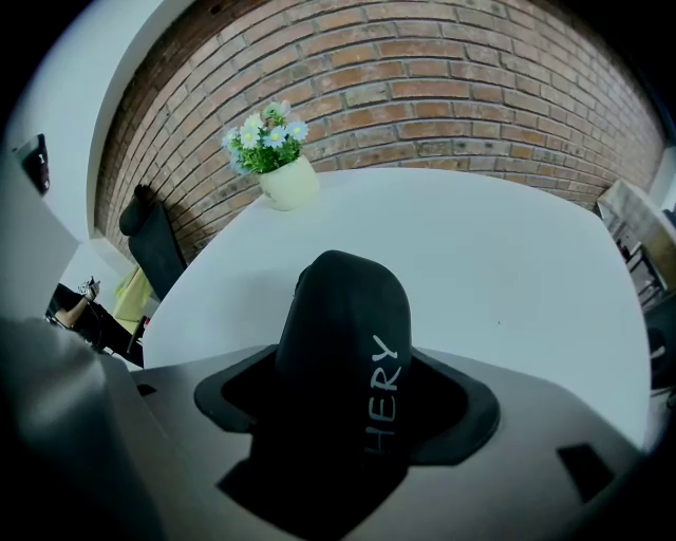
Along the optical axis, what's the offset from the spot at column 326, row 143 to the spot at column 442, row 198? -8.5 inches
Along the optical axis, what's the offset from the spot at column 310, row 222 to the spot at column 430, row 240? -3.4 inches
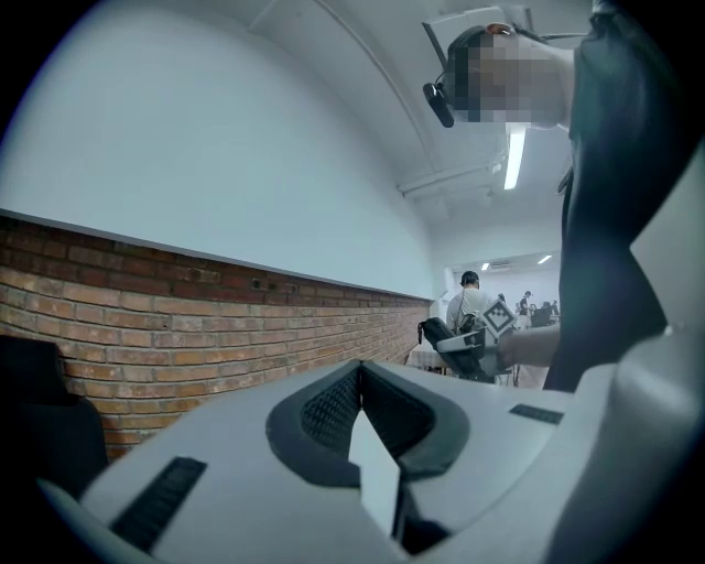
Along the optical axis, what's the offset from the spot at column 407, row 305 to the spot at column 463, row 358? -69.4 inches
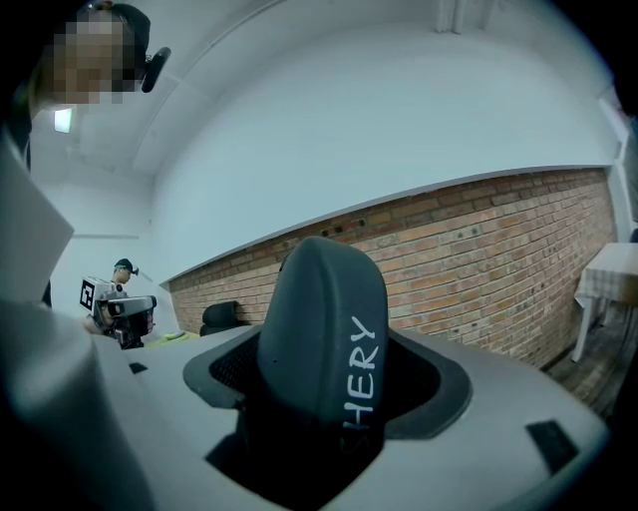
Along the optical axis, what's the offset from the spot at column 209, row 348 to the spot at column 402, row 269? 23.6 inches
